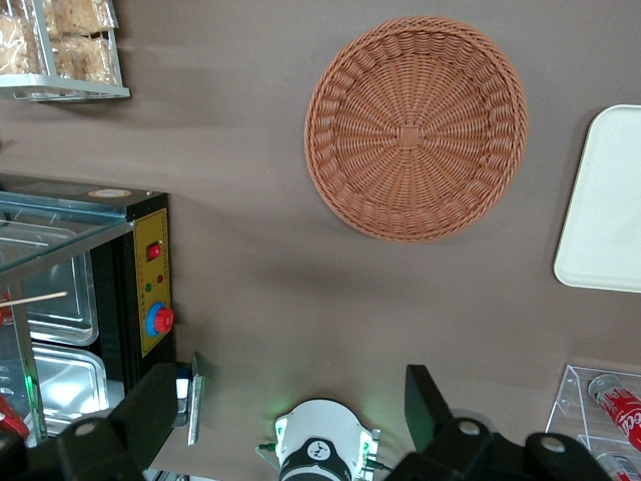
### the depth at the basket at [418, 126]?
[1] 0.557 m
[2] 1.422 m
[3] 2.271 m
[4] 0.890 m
[1] 0.557 m

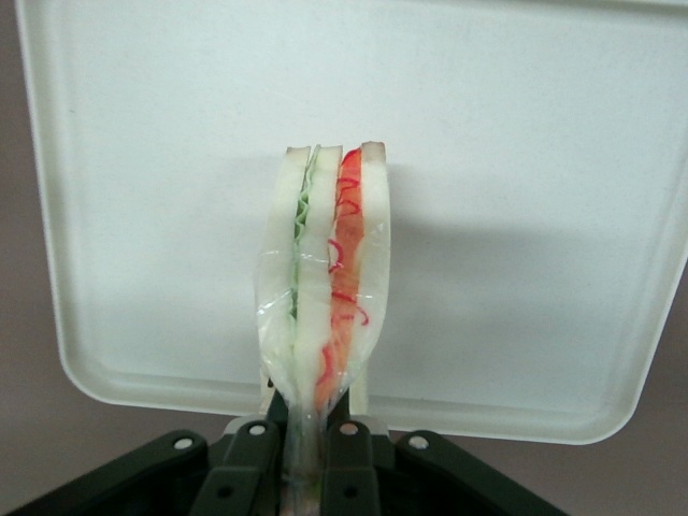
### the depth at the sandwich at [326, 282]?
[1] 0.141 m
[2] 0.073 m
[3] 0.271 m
[1] 0.141 m

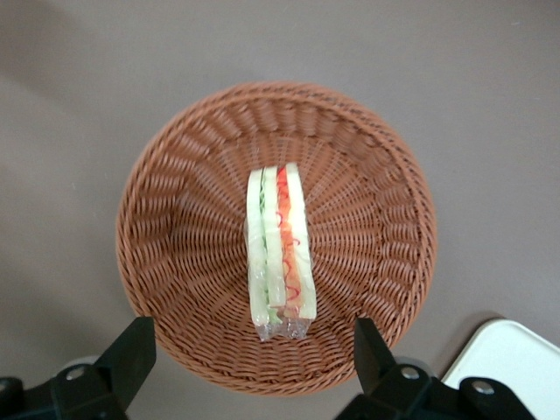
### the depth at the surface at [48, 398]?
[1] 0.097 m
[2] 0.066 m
[1] 0.097 m

